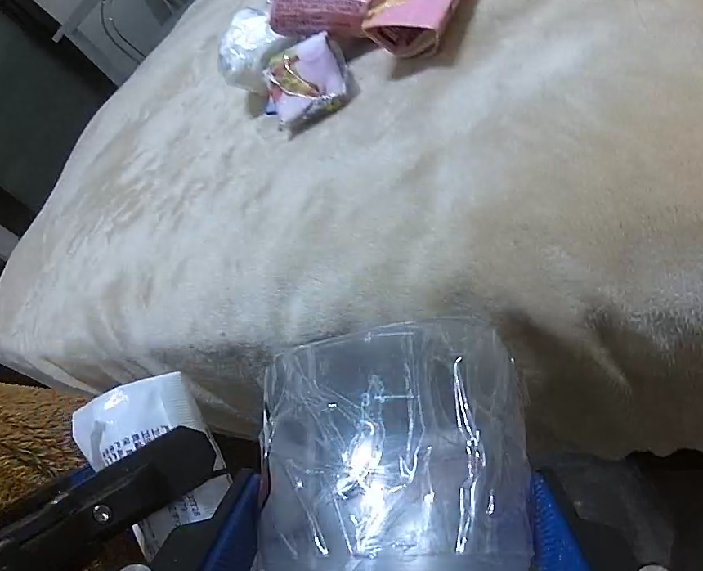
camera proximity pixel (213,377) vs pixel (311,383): pixel (311,383)
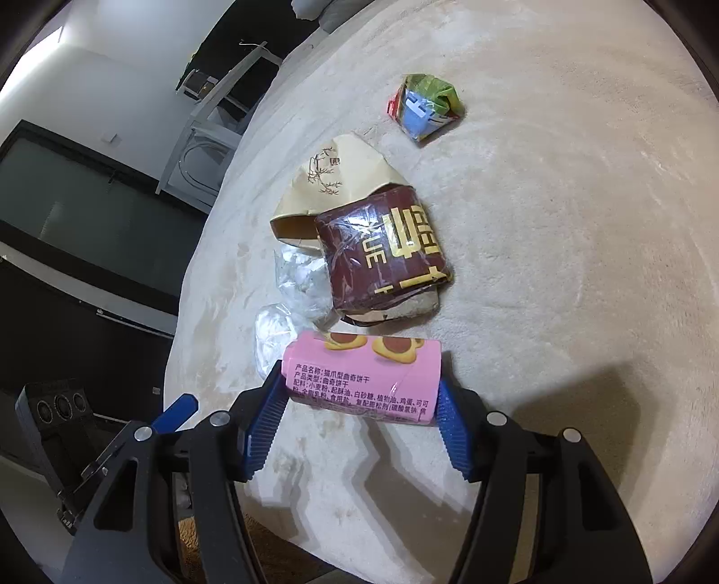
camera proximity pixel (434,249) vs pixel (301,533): pixel (434,249)
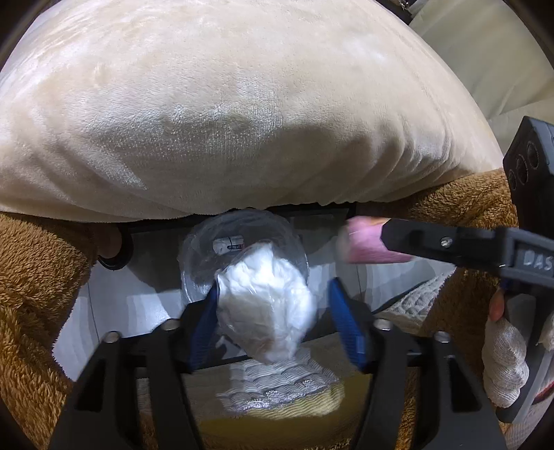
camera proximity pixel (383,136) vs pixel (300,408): pixel (383,136)
